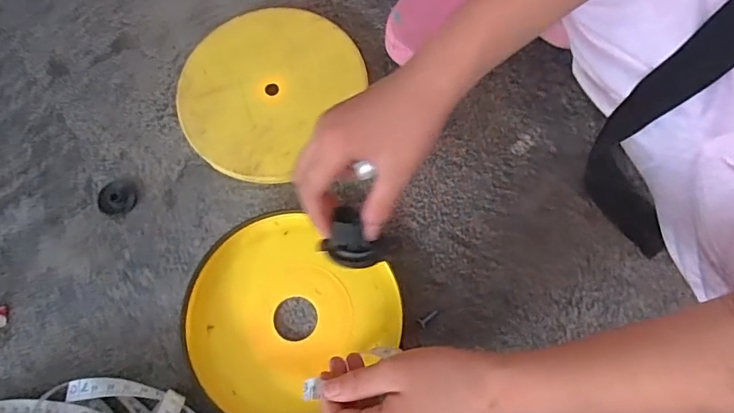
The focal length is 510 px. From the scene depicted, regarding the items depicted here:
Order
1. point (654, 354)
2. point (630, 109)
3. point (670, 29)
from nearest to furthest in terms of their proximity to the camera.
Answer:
point (654, 354), point (670, 29), point (630, 109)

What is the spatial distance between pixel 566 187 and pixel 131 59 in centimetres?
36.5

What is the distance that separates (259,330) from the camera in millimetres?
359

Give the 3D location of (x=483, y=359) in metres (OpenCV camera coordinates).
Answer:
(0.061, 0.080, 0.269)

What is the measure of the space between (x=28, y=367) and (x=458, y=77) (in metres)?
0.348

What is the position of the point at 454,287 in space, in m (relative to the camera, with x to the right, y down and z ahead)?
(0.063, 0.058, 0.368)

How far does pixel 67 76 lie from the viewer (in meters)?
0.414

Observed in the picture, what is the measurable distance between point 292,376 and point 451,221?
15.8 centimetres

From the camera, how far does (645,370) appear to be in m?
0.234

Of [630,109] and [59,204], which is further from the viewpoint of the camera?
[59,204]

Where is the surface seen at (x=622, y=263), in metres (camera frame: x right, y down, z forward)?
(0.184, 0.041, 0.368)

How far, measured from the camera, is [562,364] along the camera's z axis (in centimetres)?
25.1

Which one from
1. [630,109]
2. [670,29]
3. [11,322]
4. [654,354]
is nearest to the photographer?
[654,354]

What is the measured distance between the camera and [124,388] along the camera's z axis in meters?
0.322

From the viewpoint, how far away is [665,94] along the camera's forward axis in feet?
0.987

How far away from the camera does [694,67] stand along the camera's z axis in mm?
284

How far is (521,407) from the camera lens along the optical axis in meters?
0.253

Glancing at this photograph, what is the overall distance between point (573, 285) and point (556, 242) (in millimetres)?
32

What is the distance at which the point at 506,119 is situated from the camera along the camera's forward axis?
402 millimetres

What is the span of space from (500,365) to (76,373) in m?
0.287

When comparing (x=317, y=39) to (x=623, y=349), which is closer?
(x=623, y=349)

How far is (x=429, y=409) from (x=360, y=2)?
330 millimetres
